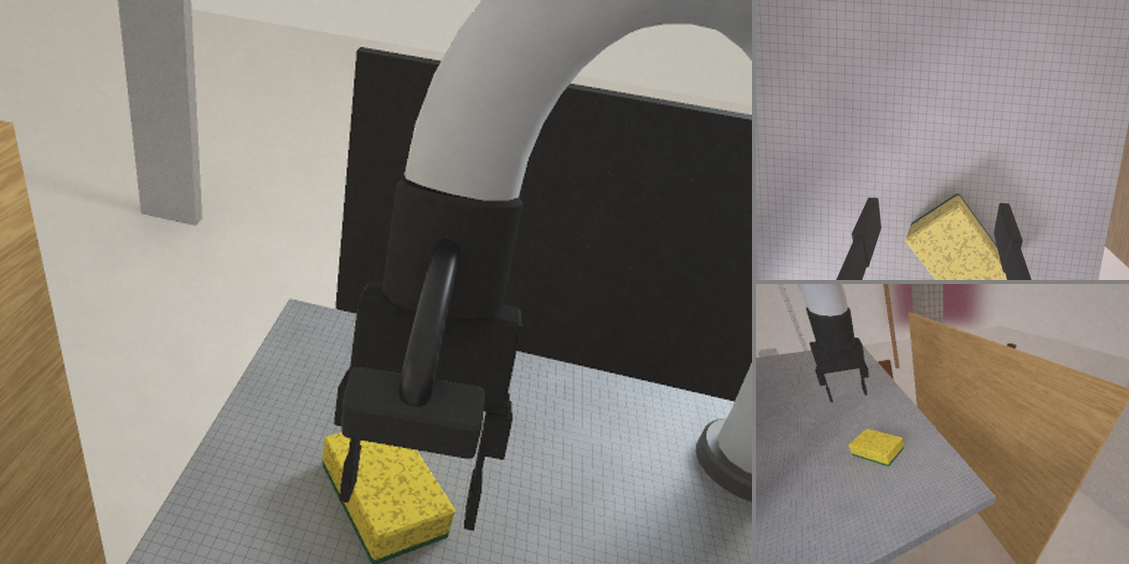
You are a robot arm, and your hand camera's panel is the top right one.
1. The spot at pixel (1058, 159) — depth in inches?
10.2
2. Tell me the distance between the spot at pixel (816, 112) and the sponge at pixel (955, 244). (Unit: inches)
8.2
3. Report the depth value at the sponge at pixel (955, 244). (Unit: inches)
9.4
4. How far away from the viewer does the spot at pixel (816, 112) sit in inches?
10.3
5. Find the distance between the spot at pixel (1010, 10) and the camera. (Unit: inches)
9.4
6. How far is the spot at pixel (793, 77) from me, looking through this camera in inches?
10.1
